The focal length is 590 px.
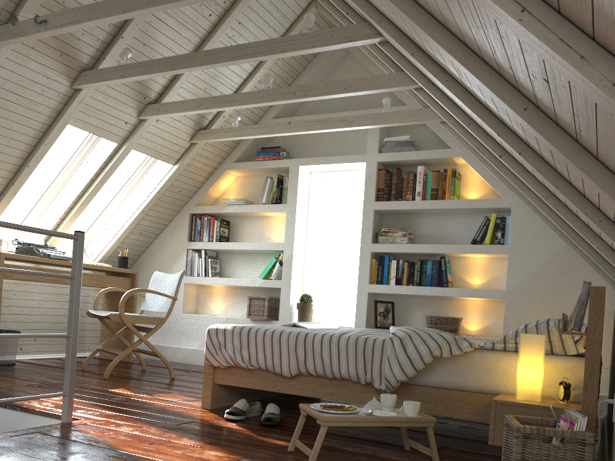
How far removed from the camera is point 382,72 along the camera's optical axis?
485cm

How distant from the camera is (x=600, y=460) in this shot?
2.36m

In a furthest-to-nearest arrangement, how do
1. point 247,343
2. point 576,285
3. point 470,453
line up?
point 576,285, point 247,343, point 470,453

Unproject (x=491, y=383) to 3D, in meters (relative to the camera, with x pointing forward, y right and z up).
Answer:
(2.37, 0.77, -0.63)

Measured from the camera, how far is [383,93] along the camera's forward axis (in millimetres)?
5043

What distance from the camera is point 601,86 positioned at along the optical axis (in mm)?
806

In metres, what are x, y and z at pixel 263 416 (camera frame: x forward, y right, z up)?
(2.63, -0.20, -0.86)

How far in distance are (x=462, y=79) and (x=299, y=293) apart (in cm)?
326

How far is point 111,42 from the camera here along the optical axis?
385 cm

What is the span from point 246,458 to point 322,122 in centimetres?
288

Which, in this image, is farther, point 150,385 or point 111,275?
point 111,275

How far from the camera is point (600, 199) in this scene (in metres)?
1.73

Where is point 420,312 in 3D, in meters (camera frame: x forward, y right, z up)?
(4.60, 0.90, -0.65)

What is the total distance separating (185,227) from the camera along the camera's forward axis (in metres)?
5.53

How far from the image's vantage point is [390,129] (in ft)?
16.3

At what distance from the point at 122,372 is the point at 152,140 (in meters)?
1.80

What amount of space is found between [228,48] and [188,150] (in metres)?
1.78

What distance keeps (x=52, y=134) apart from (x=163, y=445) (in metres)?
2.64

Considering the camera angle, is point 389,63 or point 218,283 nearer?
point 389,63

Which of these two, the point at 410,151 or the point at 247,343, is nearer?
the point at 247,343

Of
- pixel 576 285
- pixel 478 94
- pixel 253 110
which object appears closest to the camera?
pixel 478 94

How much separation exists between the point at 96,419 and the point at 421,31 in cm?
205

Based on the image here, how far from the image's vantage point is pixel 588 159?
1.36 metres
